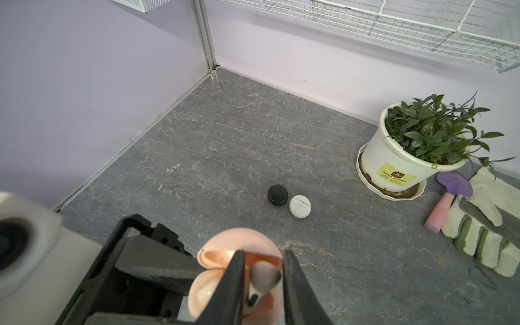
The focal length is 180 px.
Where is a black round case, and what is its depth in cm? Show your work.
Location: (278, 195)
Edge pixels: (277, 184), (277, 206)
Span in the image = 206 - 184 = 22 px
Real span ~ 5.0 cm
Depth = focal length * real span / span in the image = 180 * 5.0 / 22 = 40.9 cm
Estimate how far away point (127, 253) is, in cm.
12.2
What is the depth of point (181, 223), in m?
0.419
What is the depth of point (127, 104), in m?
0.523
